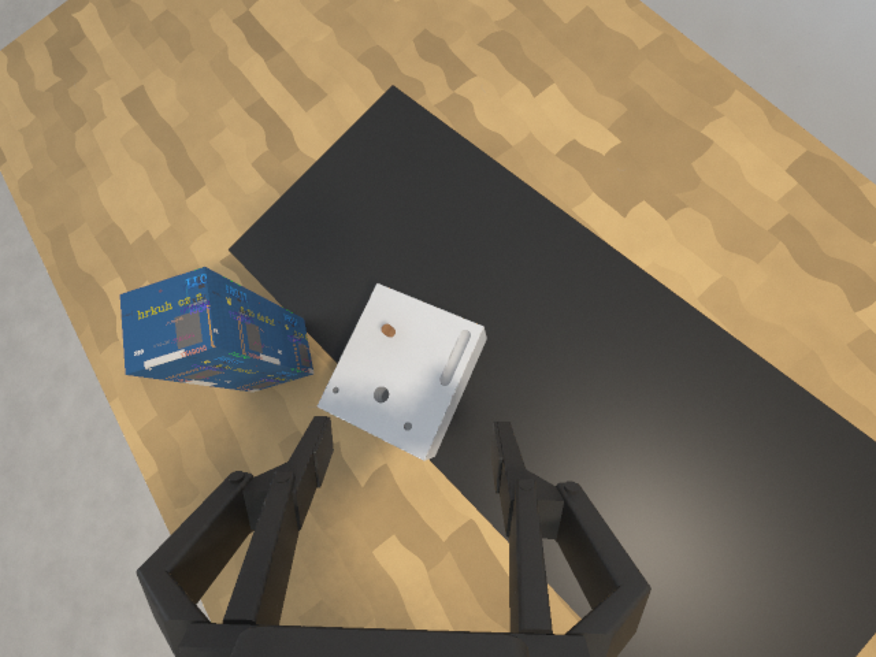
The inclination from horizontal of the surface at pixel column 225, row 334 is 90 deg.
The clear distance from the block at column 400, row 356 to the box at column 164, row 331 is 3.1 cm.
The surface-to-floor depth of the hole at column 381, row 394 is 2.0 cm.
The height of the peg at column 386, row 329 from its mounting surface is 1.0 cm.
